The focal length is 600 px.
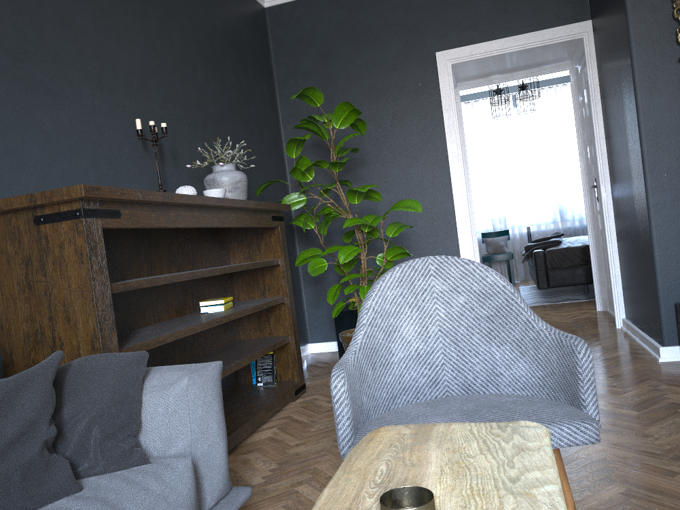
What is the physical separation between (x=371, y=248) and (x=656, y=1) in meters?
2.58

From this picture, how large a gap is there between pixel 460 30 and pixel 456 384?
3691 mm

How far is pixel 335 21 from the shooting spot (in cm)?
496

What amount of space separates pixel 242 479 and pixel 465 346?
1.18 metres

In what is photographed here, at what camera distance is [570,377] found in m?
1.50

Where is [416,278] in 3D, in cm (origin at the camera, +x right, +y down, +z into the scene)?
(22, 7, 177)

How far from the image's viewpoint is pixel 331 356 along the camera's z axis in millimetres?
4857

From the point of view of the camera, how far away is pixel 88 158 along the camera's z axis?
2.66 m

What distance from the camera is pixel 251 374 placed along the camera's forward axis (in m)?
3.78

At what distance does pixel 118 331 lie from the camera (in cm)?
264

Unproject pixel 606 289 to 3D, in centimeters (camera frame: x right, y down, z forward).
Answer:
(235, 31, 530)

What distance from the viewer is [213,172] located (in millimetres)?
3324

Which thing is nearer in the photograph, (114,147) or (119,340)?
(119,340)

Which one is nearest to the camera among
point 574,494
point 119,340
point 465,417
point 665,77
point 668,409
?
point 465,417

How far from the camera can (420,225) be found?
486 cm

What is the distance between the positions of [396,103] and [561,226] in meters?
4.91

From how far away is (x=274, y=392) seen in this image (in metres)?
3.43

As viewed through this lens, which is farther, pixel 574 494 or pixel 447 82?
pixel 447 82

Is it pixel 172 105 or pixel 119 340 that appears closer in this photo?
pixel 119 340

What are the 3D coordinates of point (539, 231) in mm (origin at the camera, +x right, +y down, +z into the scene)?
(2948, -340, 8910)

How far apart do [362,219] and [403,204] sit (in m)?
0.30

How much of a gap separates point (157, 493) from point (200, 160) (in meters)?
2.61

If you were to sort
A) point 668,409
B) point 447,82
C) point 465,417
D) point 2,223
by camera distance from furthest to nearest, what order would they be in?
point 447,82 > point 668,409 > point 2,223 > point 465,417
